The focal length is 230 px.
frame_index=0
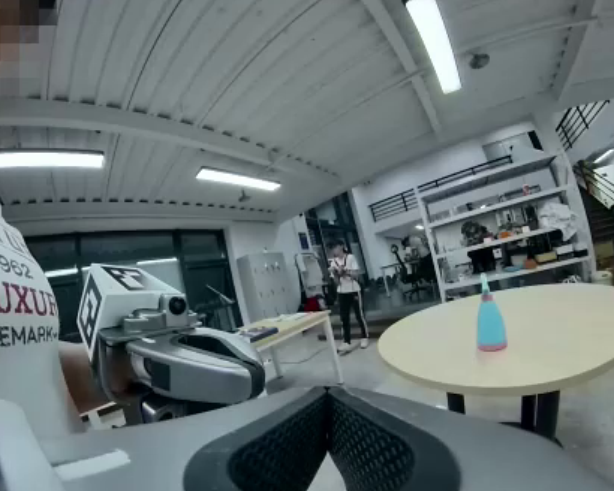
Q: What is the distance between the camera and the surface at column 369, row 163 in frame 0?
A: About 3.75 meters.
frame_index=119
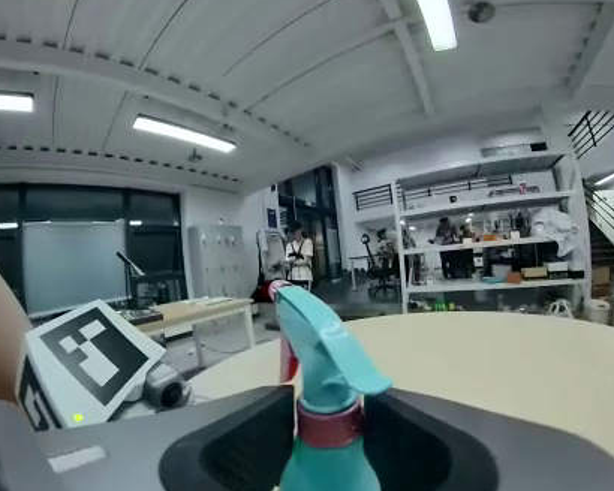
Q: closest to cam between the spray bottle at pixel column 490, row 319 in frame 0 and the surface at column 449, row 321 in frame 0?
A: The spray bottle at pixel column 490, row 319 in frame 0.
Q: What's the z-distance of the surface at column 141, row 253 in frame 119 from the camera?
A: About 3.43 meters.
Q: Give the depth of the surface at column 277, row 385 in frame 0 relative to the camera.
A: About 2.31 meters.
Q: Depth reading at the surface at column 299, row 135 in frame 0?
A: About 2.79 meters.
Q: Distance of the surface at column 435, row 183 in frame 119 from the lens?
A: About 2.54 meters.
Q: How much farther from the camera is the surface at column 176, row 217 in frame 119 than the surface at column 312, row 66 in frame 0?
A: 2.20 meters.
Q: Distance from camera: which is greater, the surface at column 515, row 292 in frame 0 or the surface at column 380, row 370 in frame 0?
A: The surface at column 380, row 370 in frame 0.
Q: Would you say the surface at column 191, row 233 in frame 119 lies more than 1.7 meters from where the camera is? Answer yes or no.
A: Yes.
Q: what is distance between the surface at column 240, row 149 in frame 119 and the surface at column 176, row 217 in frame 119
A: About 1.80 meters.
